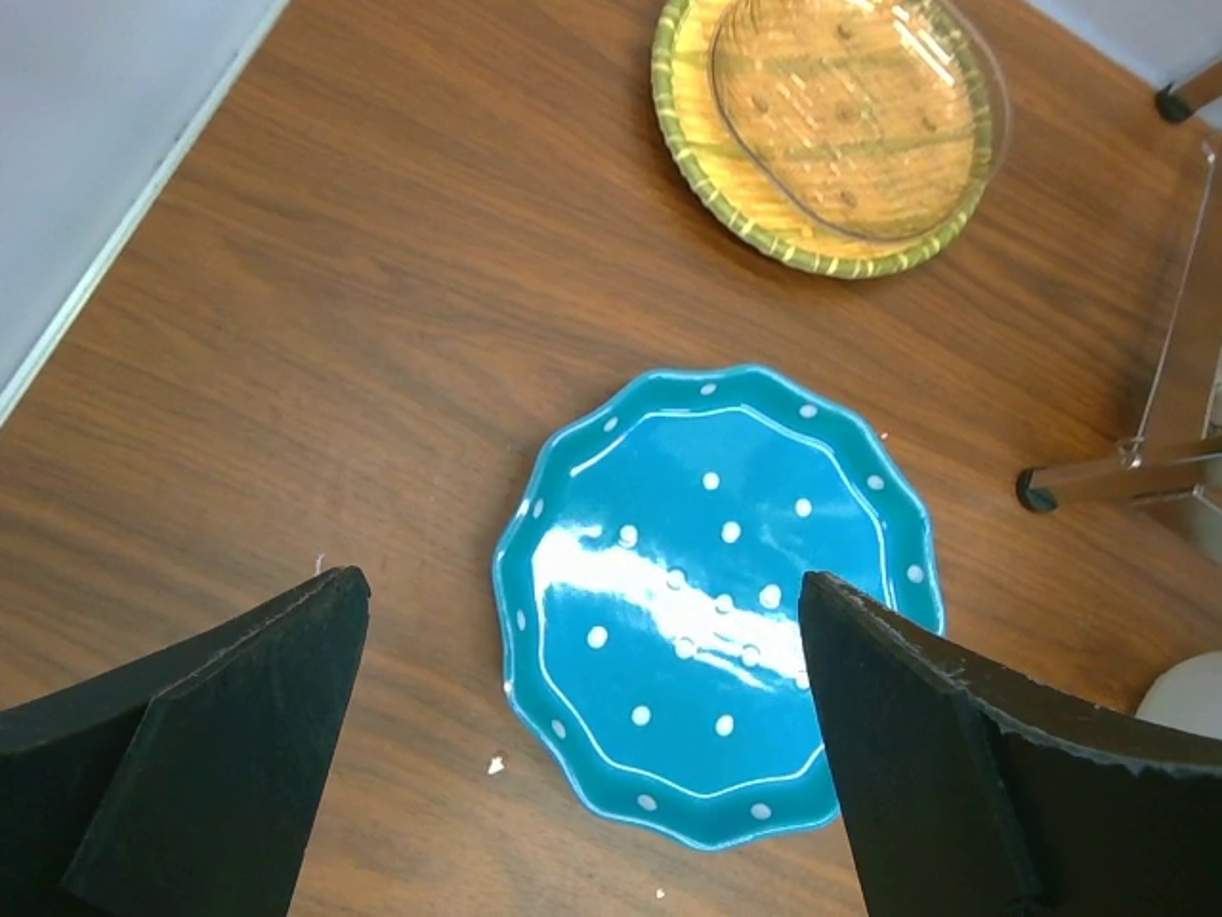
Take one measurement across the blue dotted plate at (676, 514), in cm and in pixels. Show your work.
True size ≈ 19.2 cm
Edge pixels: (602, 814), (816, 396)
Apparent size = √((816 - 602)² + (814 - 396)²) = 470 px
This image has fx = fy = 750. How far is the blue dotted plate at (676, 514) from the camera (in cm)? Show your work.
Depth = focal length × true size / apparent size = 750 × 19.2 / 470 = 30.6 cm
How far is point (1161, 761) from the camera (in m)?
0.057
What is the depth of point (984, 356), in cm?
38.1
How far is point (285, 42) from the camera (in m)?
0.318
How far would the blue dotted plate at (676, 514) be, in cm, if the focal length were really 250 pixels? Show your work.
Depth = focal length × true size / apparent size = 250 × 19.2 / 470 = 10.2 cm
